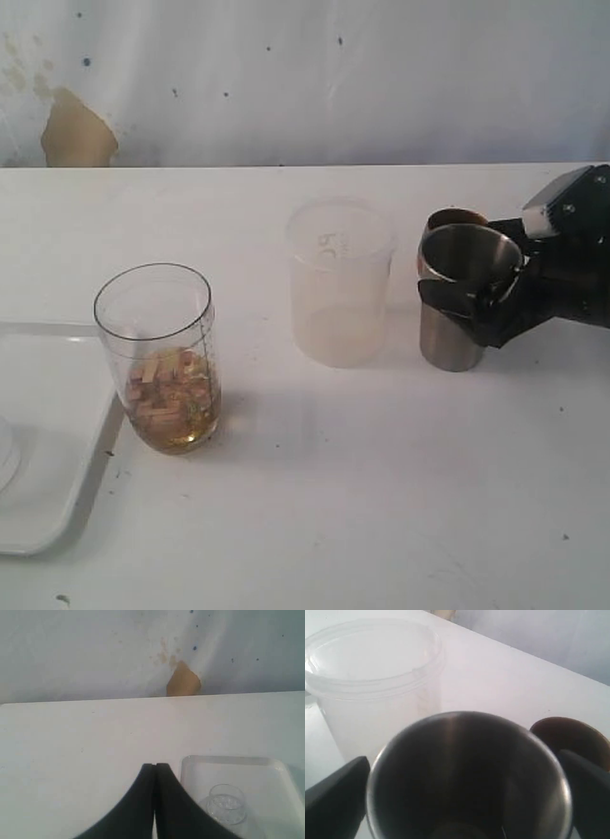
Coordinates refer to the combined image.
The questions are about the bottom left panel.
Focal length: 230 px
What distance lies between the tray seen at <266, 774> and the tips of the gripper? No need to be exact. 34 centimetres
